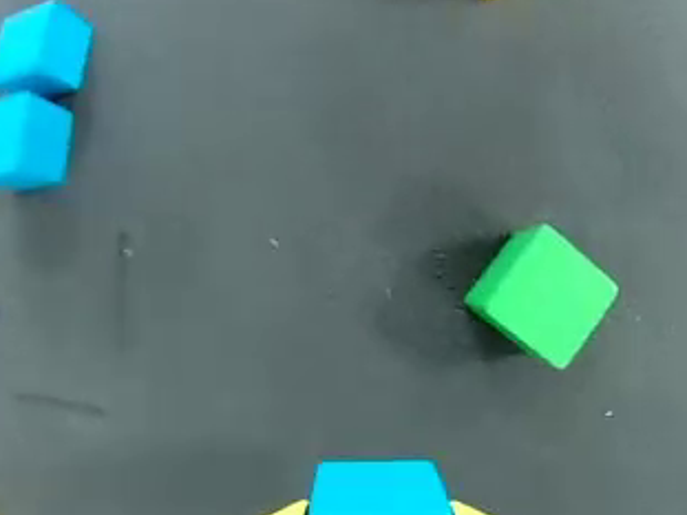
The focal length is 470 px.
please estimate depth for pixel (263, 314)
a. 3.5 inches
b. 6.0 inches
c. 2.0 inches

b. 6.0 inches

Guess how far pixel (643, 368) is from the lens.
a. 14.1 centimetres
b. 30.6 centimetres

a. 14.1 centimetres

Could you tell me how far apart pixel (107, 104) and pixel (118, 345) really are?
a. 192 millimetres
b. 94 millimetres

b. 94 millimetres

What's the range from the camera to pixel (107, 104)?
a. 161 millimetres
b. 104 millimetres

a. 161 millimetres

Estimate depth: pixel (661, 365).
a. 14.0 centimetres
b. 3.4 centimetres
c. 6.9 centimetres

a. 14.0 centimetres

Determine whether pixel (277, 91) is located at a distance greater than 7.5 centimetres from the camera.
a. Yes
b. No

a. Yes

